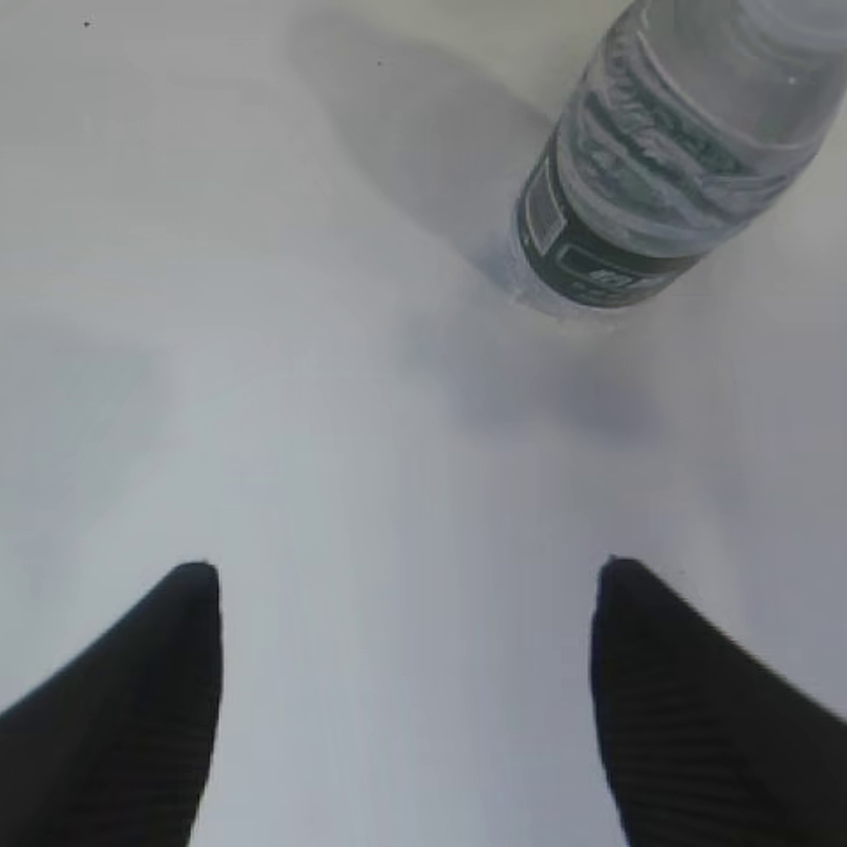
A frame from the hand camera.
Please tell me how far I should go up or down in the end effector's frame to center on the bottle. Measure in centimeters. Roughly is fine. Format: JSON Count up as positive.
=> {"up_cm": 6}
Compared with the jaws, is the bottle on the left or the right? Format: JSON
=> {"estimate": "right"}
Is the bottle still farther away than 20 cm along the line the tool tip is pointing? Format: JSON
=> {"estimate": false}
